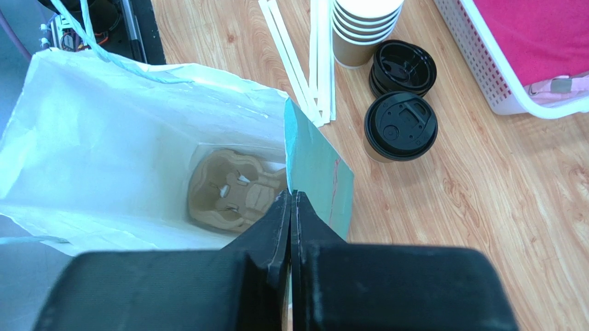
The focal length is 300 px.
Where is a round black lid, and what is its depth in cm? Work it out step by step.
Position in the image: (399, 120)
Edge pixels: (365, 126), (437, 126)
Apparent span = 437 - 365 = 72 px
Actual span ≈ 8.4 cm
Depth = focal length × actual span / apparent span = 300 × 8.4 / 72 = 35.0 cm
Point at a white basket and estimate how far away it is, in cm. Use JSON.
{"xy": [493, 65], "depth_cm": 39.6}
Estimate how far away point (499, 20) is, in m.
0.40
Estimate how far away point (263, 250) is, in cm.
7.7
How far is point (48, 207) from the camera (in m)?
0.24
